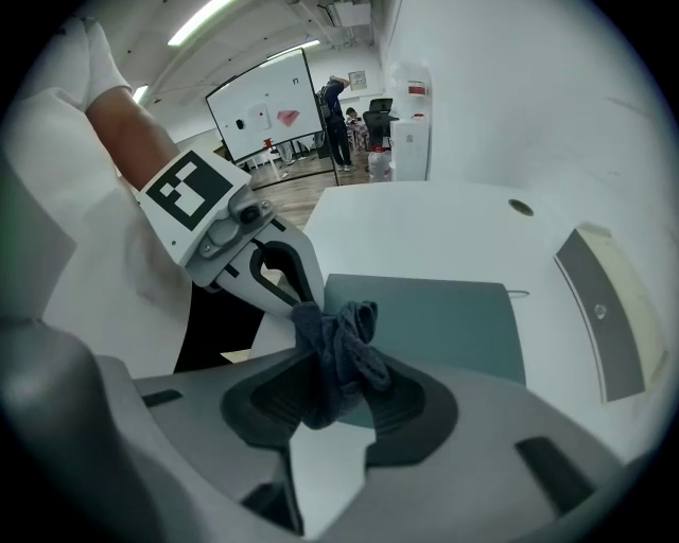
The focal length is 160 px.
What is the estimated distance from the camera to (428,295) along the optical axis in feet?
0.515

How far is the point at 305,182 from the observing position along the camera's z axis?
2.495 meters

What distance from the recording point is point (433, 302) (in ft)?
0.493

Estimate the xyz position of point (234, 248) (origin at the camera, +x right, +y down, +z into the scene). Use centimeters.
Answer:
(-9.5, -1.8, 12.7)

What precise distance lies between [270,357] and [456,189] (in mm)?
447

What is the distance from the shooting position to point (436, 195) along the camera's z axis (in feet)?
0.970

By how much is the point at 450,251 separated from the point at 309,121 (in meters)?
1.714

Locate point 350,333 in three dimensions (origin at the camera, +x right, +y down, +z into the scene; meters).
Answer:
(0.006, 0.038, 0.091)

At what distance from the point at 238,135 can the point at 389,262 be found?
2.116m

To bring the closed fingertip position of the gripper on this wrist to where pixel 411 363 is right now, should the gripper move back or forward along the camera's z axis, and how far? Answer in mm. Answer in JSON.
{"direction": "back", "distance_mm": 37}

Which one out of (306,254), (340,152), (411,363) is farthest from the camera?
(340,152)

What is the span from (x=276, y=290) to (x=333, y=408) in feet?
0.354

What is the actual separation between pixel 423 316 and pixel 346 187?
1.204ft

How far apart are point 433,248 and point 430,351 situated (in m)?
0.145

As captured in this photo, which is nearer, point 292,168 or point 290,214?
point 290,214

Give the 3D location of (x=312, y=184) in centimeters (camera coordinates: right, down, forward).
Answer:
(-46.8, -137.4, 239.0)

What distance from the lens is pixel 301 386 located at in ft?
0.260

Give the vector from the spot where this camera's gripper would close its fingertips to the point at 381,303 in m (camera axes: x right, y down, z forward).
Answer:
(0.049, -0.016, 0.056)

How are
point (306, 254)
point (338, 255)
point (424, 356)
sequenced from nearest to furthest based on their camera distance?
point (424, 356) → point (306, 254) → point (338, 255)

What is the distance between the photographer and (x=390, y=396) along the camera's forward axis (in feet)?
0.228

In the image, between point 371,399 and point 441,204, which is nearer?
point 371,399

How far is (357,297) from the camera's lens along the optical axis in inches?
6.82

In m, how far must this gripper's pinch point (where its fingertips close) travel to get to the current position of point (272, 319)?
0.113

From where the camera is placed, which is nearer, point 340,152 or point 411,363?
point 411,363

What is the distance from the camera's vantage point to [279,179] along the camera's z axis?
8.691 ft

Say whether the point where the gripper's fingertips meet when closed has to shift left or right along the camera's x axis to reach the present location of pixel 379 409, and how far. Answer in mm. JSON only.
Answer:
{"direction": "right", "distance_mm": 30}

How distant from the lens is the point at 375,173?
1.679 meters
